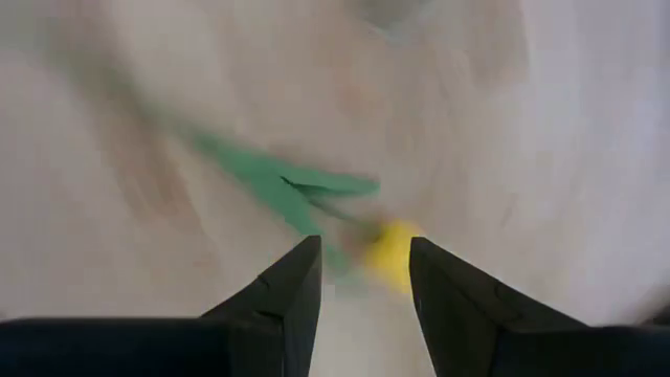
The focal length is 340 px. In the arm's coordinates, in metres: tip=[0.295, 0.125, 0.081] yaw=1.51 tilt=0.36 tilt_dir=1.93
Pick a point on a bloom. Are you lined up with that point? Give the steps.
Bloom: pixel (393, 254)
Spot straight below the gripper: (302, 190)
Gap right in the image ≈ 0.063 m
Gap up in the image ≈ -0.050 m
Image right, in the arm's axes = (cos(yaw), sin(yaw)) = (cos(1.51), sin(1.51)) = (0.061, 0.998)
Image up, in the arm's axes = (-sin(yaw), cos(yaw)) = (-0.998, 0.061)
Move = gap right × image right + gap up × image up = 0.063 × (0.061, 0.998) + (-0.050) × (-0.998, 0.061) = (0.054, 0.060) m
Goal = tip + move = (0.295, 0.125) + (0.054, 0.060) = (0.349, 0.185) m
Distance to move = √(0.054² + 0.060²) = 0.081 m
Lined up (within 0.02 m)? 0.081 ≥ 0.02, so no
